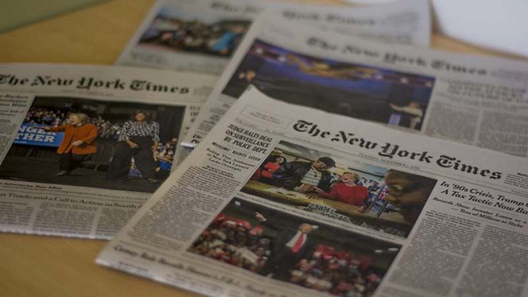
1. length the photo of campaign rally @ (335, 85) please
190 mm
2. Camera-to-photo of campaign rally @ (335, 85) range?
967 mm
